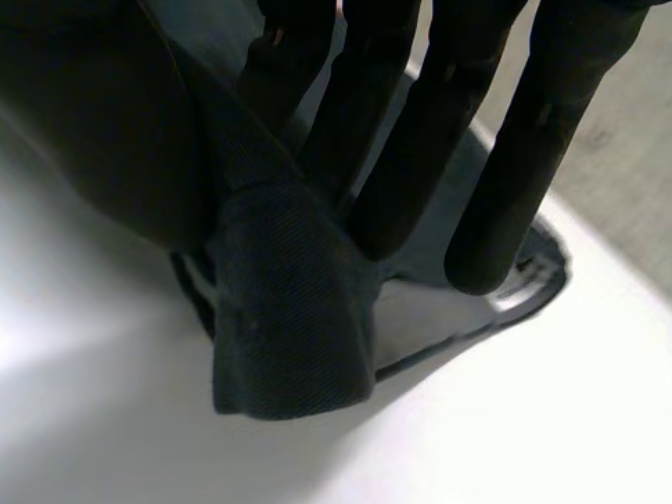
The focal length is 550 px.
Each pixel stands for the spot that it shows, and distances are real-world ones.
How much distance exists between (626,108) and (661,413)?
1.144ft

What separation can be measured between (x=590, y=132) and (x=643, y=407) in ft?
1.149

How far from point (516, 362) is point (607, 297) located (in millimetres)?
230

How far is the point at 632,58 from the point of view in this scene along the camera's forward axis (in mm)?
582

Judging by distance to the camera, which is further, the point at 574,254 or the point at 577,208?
the point at 577,208

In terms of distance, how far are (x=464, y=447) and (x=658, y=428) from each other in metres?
0.197

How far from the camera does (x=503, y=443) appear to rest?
0.837 ft

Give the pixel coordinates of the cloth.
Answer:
[286,324]

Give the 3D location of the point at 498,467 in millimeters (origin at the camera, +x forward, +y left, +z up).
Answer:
(242, -72, -96)

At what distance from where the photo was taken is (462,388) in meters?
0.263

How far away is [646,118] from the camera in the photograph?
0.586 metres

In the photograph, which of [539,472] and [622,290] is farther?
[622,290]

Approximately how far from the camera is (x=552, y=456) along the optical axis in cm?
27.0

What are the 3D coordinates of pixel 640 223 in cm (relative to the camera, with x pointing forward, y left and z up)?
(60.7, -32.9, 3.0)

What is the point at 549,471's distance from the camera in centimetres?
26.1

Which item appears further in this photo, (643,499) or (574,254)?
(574,254)

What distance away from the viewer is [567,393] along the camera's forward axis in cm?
31.9

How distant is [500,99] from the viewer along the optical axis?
2.170 ft
